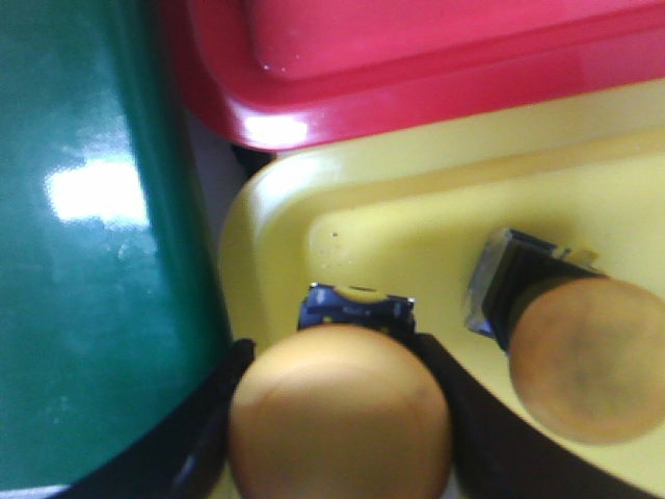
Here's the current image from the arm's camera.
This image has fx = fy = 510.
Find the depth of point (455,239). Give it in inches. Say it as you would aloud. Seven inches.
which one closer to camera, point (597,480) or point (259,387)? Point (597,480).
Distance from camera: which is greater, point (608,215) or point (606,64)? Point (608,215).
distance camera point (111,443)
Give it in inches. Say it as you would aloud. Five inches.
How much distance separates the camera from point (72,457)? Give it in inches. Say it as you would aloud. Five inches.
Give an estimate of the distance between point (455,239) and point (259,387). Give it in inches. Say it as you would aloud. Five inches.
Give the 3D distance separating point (606,64) and point (111,443). Give it in inches. Say it as you would aloud. Seven inches.
